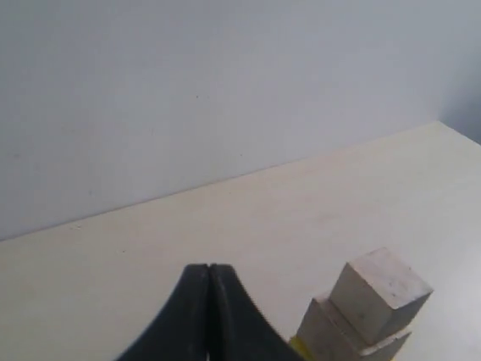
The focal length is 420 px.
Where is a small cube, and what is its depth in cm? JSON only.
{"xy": [378, 292], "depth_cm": 25.5}
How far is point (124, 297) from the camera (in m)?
0.500
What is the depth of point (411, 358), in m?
0.479
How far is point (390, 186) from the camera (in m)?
0.736
